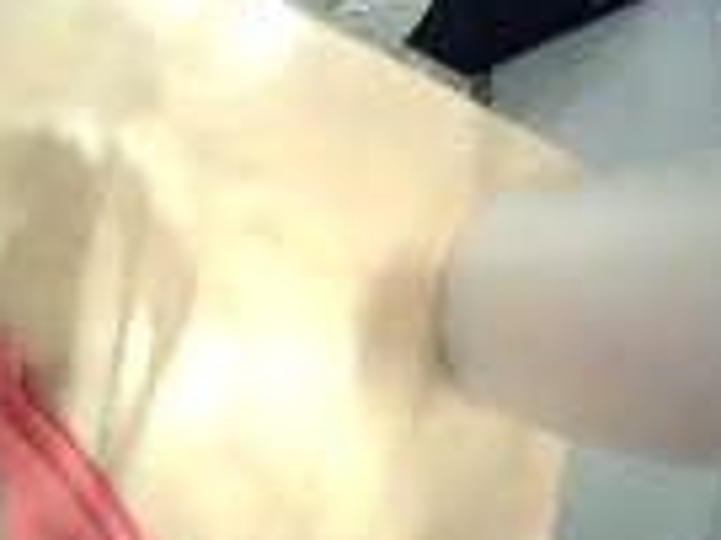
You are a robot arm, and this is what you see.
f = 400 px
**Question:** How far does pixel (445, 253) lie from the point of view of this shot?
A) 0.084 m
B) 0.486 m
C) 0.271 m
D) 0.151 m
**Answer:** C

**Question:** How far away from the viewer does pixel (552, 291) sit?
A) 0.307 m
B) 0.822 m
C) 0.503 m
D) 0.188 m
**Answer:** D

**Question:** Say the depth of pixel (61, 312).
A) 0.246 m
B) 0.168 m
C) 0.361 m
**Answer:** B

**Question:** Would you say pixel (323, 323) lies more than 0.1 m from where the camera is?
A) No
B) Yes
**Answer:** B

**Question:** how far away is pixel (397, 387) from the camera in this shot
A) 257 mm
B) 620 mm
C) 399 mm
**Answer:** A

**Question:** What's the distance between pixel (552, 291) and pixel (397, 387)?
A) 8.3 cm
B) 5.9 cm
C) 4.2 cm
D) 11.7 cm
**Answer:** D

